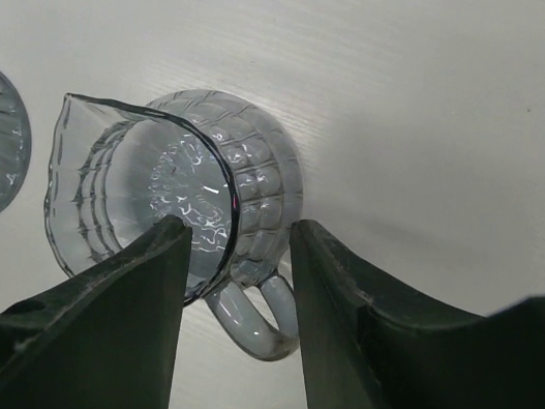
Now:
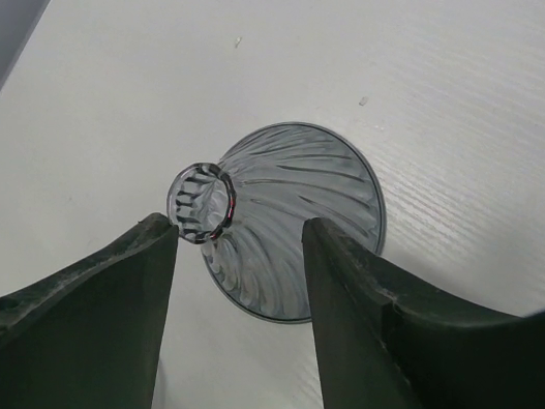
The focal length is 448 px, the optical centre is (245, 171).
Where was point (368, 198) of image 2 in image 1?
[9, 106]
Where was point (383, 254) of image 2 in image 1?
[31, 148]
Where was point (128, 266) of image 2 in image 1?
on the gripper
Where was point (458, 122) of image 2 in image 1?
[61, 32]
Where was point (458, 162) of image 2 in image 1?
[66, 63]
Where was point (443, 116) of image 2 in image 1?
[50, 29]
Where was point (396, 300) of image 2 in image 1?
on the gripper
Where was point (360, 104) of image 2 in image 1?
out of view
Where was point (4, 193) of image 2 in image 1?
out of view
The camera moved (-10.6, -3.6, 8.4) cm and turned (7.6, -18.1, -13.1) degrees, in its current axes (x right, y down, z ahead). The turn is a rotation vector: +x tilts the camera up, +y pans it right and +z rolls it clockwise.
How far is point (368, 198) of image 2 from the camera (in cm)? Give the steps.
Match in image 1: (9, 106)
Lens distortion: small
Corrected for the turn = (9, 106) rotated by (-7.6, 18.1, 13.1) degrees = (181, 138)
Parallax in x = 181 - 368 = -187 px
Pixels from centre = 181 - 245 = -64 px
Depth = (focal length * move right - pixels from centre * move ahead) / parallax = (448 * (-10.6) - (-64) * 8.4) / (-187) = (-4748.8 - (-537.6)) / (-187) = -4211.2 / (-187) = 22.5 cm
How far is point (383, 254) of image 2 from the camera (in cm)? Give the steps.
Match in image 1: (31, 148)
Lens distortion: small
Corrected for the turn = (31, 148) rotated by (-7.6, 18.1, 13.1) degrees = (189, 179)
Parallax in x = 189 - 383 = -194 px
Pixels from centre = 189 - 245 = -56 px
Depth = (focal length * move right - pixels from centre * move ahead) / parallax = (448 * (-10.6) - (-56) * 8.4) / (-194) = (-4748.8 - (-470.4)) / (-194) = -4278.4 / (-194) = 22.1 cm
